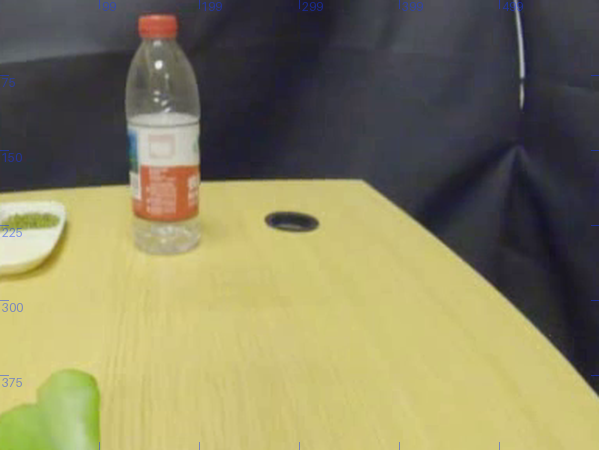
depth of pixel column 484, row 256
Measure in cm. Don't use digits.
Ninety-one centimetres.
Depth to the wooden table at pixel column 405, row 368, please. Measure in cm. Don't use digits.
Thirty-three centimetres.
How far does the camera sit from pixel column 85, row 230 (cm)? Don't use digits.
Forty-seven centimetres.
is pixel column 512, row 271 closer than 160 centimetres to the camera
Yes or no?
Yes.
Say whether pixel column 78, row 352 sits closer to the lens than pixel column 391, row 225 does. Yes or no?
Yes.
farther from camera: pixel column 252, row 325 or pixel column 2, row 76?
Pixel column 2, row 76.
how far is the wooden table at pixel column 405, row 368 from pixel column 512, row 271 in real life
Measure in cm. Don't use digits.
Sixty-three centimetres.
